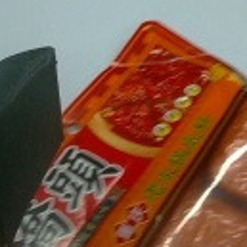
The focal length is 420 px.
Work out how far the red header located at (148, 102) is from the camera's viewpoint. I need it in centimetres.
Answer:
24.4 centimetres
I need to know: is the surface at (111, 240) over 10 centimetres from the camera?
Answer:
yes
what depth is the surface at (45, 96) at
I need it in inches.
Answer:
3.9 inches
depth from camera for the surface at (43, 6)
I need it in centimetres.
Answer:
31.2 centimetres
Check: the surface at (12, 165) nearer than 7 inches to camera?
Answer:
yes
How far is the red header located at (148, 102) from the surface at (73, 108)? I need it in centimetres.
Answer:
4.3 centimetres
